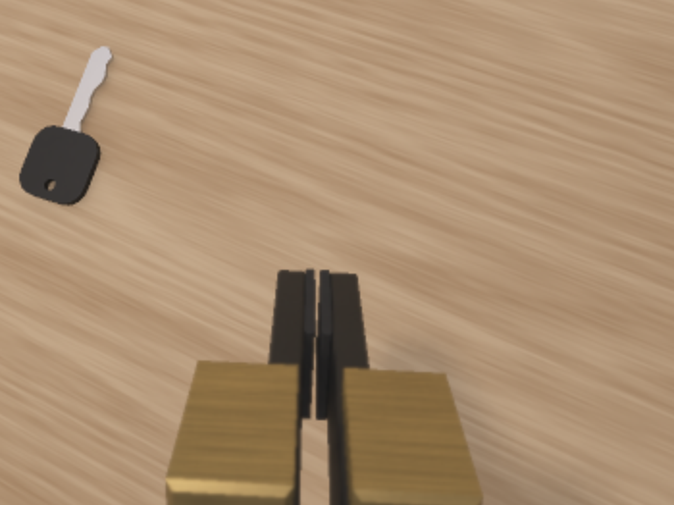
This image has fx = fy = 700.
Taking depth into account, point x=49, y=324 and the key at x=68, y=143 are 6.1 cm apart.
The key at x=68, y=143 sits 22.9 cm from the camera.
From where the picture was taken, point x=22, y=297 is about 22.4 cm away.
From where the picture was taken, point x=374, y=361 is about 20.6 cm away.
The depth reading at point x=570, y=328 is 20.1 cm.
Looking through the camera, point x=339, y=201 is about 21.6 cm away.
